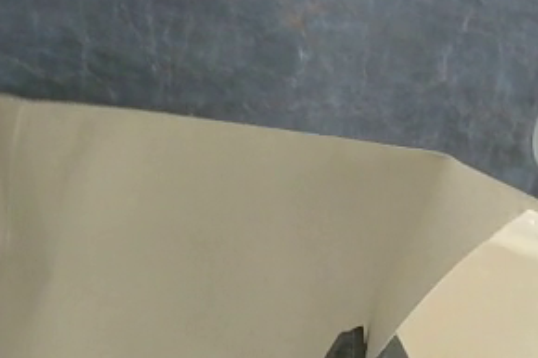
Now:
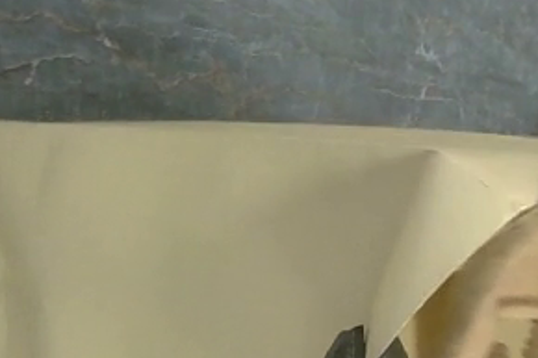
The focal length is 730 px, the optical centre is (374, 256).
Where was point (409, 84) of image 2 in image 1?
[452, 14]
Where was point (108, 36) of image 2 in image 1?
out of view
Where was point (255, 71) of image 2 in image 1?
out of view
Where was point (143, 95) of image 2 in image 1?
out of view
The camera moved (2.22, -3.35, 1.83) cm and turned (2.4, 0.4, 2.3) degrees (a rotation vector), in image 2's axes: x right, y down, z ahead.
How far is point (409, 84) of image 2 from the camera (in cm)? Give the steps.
Match in image 1: (452, 14)
Lens distortion: small
With the camera's turn undone = (452, 14) rotated by (-2.4, -0.4, -2.3) degrees = (437, 45)
Parallax in y = 45 - 84 = -39 px
Pixels from centre = 45 - 256 = -211 px
Depth = (focal length × move down - pixels from centre × move ahead) / parallax = (730 × (-3.35) - (-211) × 1.83) / (-39) = (-2445.5 - (-386.13)) / (-39) = -2059.37 / (-39) = 52.8 cm
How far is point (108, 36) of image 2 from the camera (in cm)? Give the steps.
Match in image 1: out of view, so can't triangulate
Depth by eye ≈ 34.4 cm
